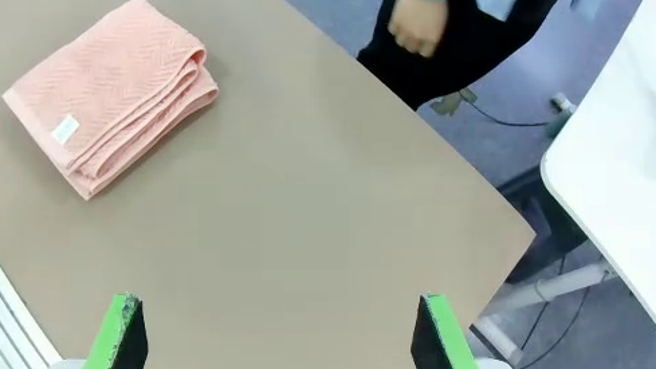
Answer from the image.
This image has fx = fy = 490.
Prompt: From where this photo was taken, how far away is the towel at (109, 90) (inches)? Reply in plain English.
Response: The range from the camera to the towel at (109, 90) is 25.0 inches.

Prompt: With the gripper opened to 4.6 inches, will the towel at (109, 90) fit between the fingers?
Response: nope

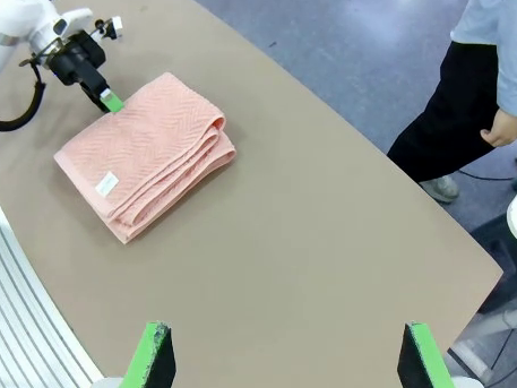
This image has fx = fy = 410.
Prompt: From where this photo was taken, how far away is the towel at (143, 155) (inches)? Reply in plain English.
Response: The range from the camera to the towel at (143, 155) is 24.9 inches.

